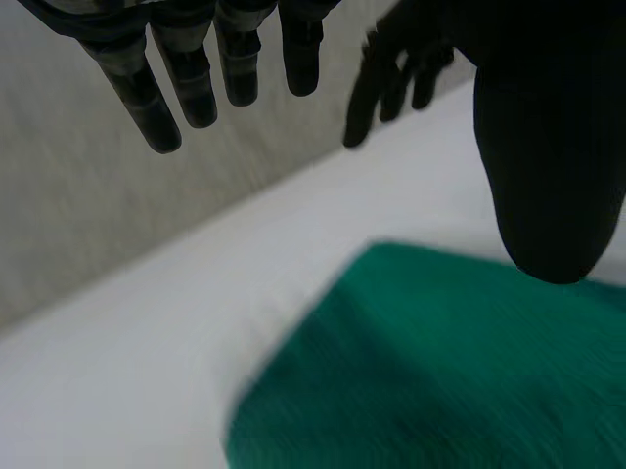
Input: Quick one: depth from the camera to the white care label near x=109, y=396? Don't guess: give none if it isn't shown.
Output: none
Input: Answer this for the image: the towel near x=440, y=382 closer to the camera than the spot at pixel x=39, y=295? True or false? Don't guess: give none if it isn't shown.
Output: true
